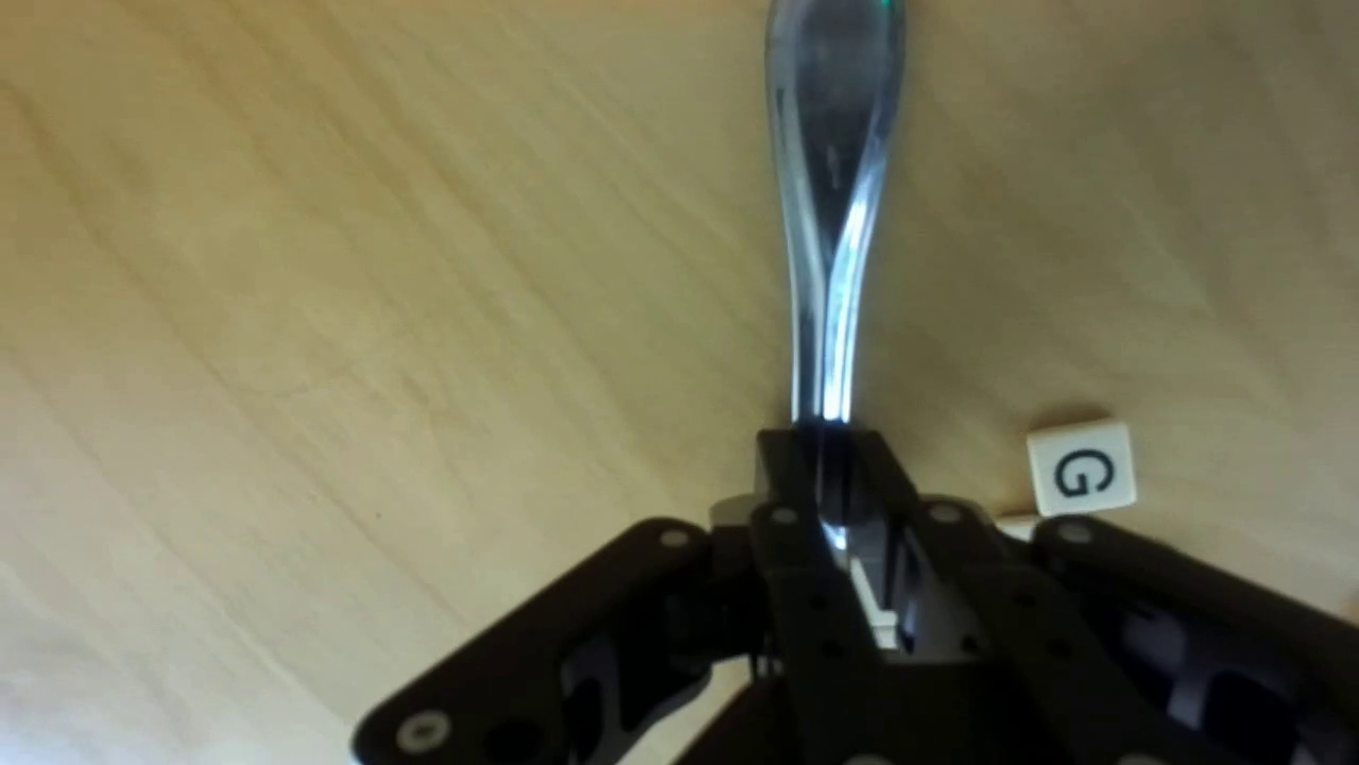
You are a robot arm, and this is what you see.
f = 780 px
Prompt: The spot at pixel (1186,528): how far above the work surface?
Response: 0 centimetres

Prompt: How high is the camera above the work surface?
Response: 16 centimetres

